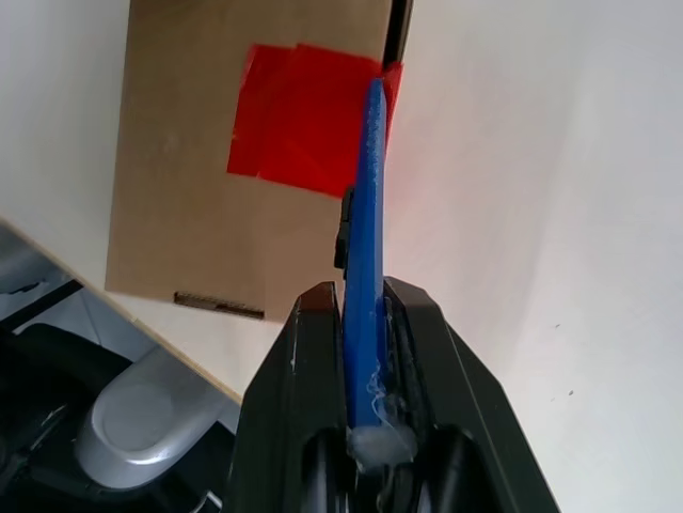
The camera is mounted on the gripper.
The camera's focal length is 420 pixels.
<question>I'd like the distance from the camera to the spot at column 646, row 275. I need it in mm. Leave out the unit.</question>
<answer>186</answer>
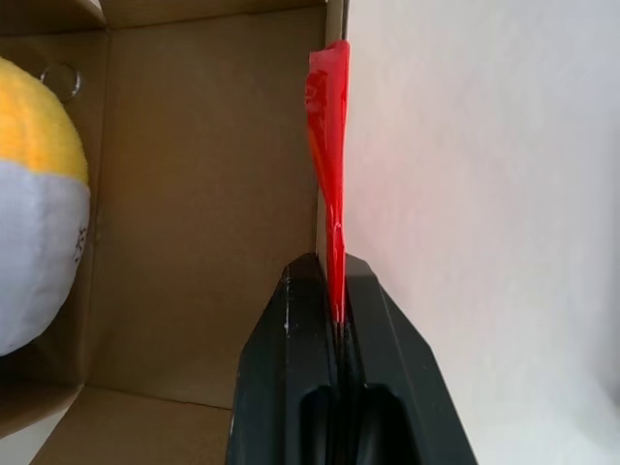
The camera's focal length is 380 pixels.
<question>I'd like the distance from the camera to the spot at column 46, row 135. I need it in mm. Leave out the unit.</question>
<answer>123</answer>
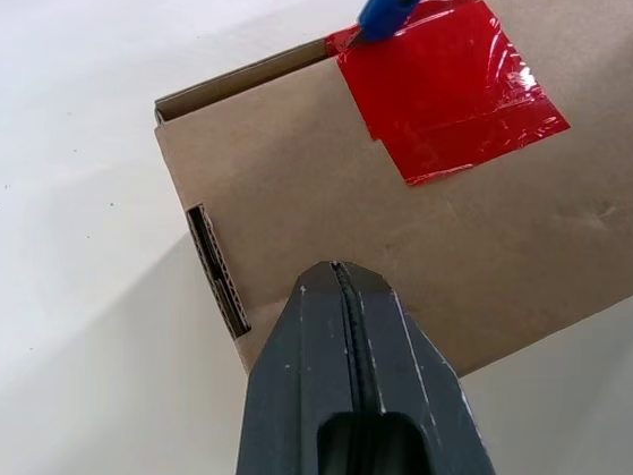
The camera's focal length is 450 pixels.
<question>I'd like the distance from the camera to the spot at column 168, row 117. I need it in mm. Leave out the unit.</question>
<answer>114</answer>
